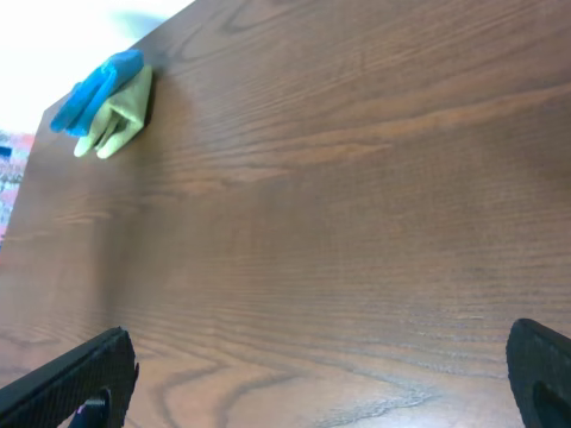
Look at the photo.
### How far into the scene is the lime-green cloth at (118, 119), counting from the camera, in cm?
57.2 centimetres

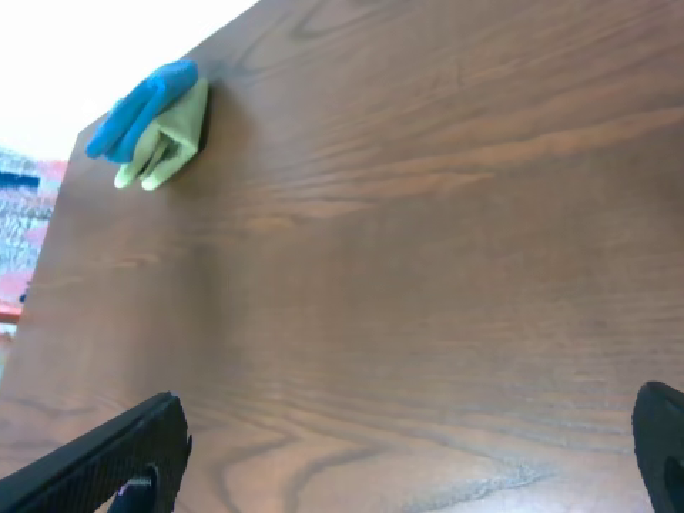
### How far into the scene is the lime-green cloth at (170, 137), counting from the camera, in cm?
55.6 centimetres

